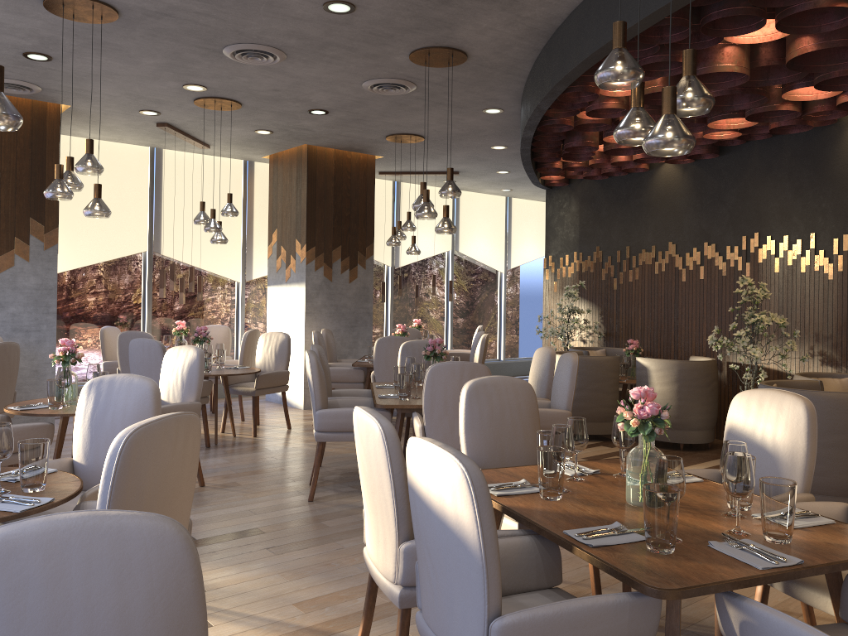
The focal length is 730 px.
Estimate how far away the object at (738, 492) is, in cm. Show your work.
Opposite edges: (739, 451), (739, 537)
True span ≈ 26.2 cm
Span in pixels = 537 − 451 = 86 px
Depth = focal length × true span / span in pixels = 730 × 26.2 / 86 = 222.4 cm
